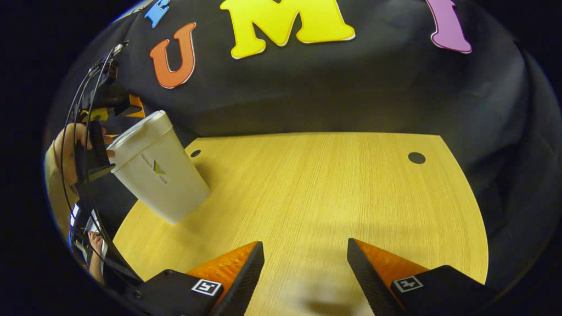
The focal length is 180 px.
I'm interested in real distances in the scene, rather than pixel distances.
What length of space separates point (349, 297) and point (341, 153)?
0.430m

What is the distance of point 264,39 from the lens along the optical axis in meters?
0.396

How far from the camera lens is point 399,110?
1.414 feet

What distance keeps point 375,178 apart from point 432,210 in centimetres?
17.8

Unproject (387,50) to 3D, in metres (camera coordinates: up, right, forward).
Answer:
(0.324, 0.255, 0.306)

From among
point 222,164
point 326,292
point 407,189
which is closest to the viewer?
point 326,292

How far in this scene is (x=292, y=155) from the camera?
1.837 feet

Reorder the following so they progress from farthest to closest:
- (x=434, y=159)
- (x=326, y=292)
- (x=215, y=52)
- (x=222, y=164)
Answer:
(x=222, y=164) > (x=215, y=52) > (x=434, y=159) > (x=326, y=292)

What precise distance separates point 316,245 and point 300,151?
34.6 cm

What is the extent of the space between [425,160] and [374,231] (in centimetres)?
30.2

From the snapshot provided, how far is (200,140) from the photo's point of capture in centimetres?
86.3

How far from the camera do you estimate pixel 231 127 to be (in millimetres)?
699

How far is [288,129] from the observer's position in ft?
2.081

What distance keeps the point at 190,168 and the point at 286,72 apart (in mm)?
406

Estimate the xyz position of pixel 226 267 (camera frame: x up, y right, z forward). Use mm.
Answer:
(-86, -42, 97)

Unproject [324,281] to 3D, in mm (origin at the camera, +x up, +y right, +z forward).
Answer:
(-246, 67, 230)

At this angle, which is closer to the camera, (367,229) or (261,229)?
(367,229)

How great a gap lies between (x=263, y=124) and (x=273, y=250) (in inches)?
19.24

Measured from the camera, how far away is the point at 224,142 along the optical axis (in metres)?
0.770

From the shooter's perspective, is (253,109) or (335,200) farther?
(253,109)

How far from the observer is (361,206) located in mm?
341

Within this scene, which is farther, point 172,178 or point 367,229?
point 172,178

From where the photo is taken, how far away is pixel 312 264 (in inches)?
10.43
